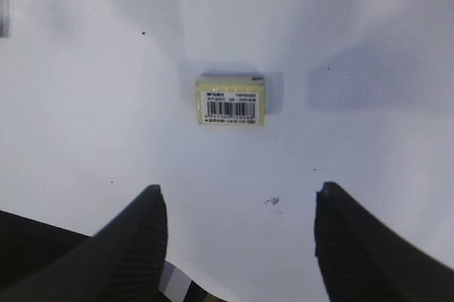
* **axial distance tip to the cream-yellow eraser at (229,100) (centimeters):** 6
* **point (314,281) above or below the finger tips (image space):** below
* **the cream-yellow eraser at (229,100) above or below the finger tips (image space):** above
